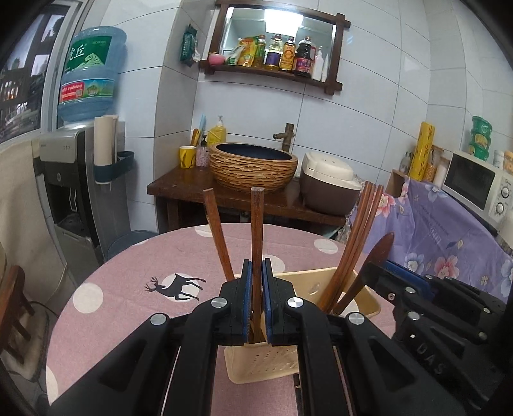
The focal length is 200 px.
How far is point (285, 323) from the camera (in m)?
0.068
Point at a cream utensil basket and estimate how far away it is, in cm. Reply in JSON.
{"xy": [260, 361], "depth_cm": 14.2}
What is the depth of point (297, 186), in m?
0.921
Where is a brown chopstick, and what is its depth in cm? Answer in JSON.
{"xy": [211, 207], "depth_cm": 12.7}
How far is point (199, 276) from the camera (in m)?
0.359
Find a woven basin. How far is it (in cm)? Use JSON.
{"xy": [241, 166], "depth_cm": 68.4}
